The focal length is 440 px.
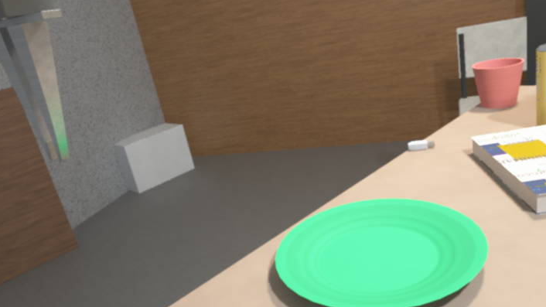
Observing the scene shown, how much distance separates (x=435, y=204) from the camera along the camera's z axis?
52.9 cm

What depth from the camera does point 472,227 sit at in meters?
0.468

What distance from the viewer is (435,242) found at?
0.480 meters

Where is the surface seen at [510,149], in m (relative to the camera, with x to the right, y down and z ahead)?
(0.332, -0.005, 0.623)

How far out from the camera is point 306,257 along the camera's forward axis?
49.4cm

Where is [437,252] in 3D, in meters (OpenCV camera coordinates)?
(0.172, 0.104, 0.463)

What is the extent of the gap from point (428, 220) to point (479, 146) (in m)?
0.220

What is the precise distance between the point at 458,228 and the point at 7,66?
1.532 ft

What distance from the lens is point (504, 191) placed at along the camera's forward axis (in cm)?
56.6

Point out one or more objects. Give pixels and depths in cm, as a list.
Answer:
- plate (381,254): 48.0 cm
- cup (498,82): 86.2 cm
- plug (420,144): 75.7 cm

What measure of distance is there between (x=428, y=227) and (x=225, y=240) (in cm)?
207.5

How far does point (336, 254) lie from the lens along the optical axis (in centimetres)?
49.9

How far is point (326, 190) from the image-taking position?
9.365ft

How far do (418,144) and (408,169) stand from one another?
0.278 feet

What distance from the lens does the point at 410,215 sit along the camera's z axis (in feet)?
1.749

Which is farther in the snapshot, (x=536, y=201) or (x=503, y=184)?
(x=503, y=184)
